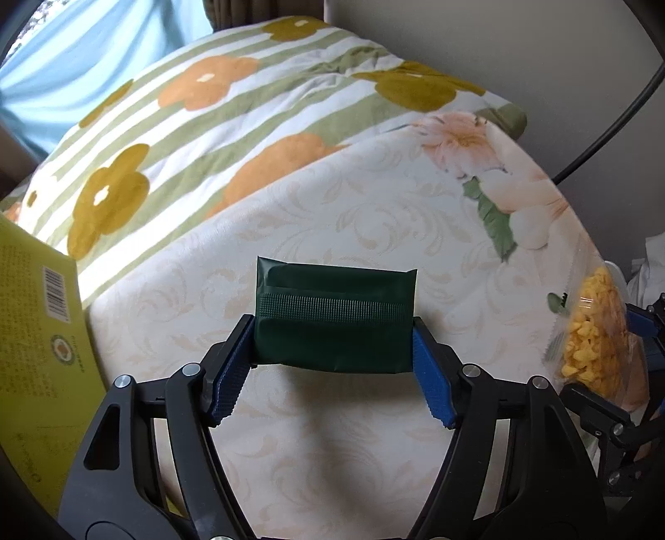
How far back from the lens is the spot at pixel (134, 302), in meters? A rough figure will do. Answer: 0.14 m
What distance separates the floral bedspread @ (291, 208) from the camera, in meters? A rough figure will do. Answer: 0.16 m
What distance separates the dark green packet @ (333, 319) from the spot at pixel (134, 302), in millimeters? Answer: 140 mm
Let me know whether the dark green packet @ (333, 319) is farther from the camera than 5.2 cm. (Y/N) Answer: Y
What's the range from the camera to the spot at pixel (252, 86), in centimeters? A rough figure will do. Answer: 49 cm
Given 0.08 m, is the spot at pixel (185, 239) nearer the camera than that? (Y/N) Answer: N
